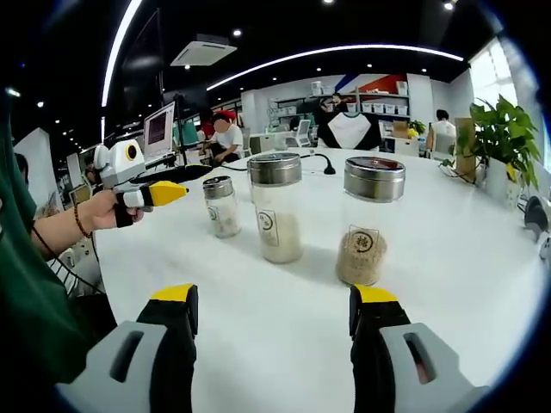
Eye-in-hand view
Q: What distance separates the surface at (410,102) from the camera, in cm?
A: 296.8 cm
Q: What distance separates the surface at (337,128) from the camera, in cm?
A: 116.8 cm
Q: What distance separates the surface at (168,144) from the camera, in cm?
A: 68.2 cm
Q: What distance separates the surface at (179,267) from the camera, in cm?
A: 21.4 cm
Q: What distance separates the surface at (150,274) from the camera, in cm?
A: 19.9 cm
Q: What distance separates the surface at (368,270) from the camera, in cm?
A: 14.6 cm
